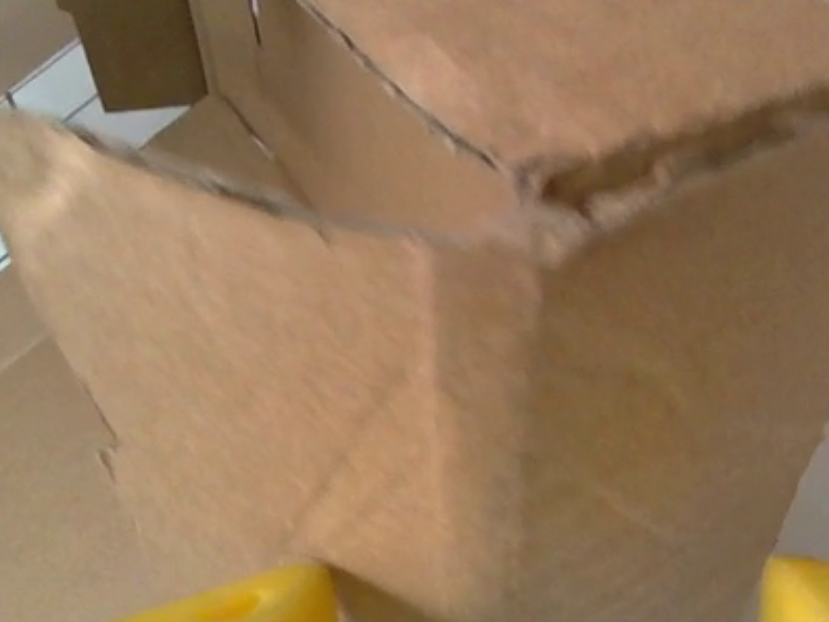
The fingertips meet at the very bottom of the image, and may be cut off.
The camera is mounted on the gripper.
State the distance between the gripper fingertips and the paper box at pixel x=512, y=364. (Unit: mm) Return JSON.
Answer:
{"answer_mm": 42}
